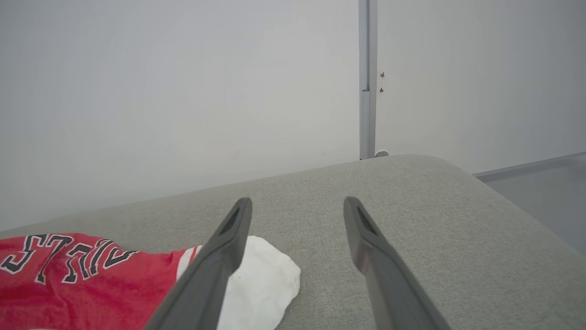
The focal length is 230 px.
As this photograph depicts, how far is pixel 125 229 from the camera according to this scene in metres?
0.37

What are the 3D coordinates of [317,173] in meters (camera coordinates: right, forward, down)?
(0.050, 0.445, 0.018)

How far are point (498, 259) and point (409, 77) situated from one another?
1.776ft

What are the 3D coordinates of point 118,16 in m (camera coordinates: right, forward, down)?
(-0.343, 0.434, -0.293)

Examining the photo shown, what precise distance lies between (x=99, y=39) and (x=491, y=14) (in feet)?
3.16

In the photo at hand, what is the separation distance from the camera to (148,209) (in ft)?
1.38

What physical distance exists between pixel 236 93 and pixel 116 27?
0.26 meters

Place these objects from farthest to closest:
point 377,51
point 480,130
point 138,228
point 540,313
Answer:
1. point 480,130
2. point 377,51
3. point 138,228
4. point 540,313

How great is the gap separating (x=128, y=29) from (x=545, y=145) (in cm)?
135.5

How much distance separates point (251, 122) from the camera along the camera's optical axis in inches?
22.37

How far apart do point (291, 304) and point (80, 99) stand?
0.60 metres

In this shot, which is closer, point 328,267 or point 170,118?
point 328,267

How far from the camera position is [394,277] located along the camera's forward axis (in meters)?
0.07

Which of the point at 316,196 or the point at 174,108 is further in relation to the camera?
the point at 174,108

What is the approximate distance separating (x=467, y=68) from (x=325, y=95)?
1.480ft

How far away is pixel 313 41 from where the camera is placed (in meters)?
0.51

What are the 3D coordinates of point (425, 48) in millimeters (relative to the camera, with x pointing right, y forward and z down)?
(362, 608, -315)

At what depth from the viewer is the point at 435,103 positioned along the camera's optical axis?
0.68 m

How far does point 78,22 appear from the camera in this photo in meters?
0.43

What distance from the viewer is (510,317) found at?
0.19 meters

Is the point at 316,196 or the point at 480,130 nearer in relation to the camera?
the point at 316,196

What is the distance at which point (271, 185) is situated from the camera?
0.42 m

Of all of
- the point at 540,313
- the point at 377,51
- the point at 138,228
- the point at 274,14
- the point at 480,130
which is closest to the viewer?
the point at 540,313
